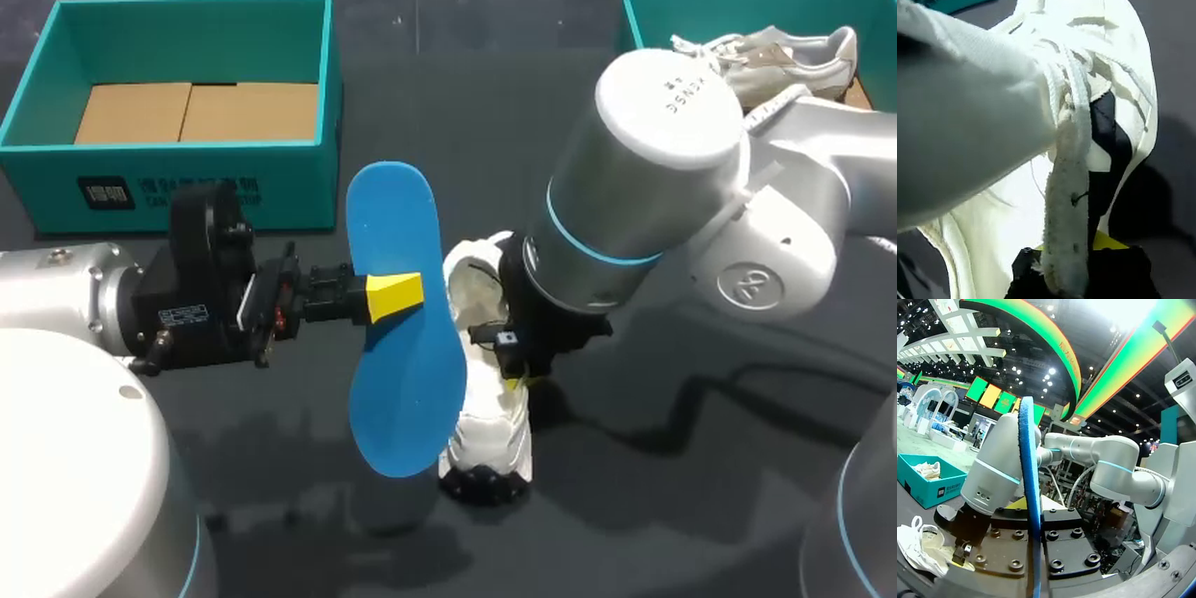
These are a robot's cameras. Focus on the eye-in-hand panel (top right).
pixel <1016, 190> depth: 0.193 meters
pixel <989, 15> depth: 0.262 meters
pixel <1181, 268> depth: 0.134 meters
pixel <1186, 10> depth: 0.158 meters
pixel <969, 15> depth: 0.283 meters
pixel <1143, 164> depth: 0.162 meters
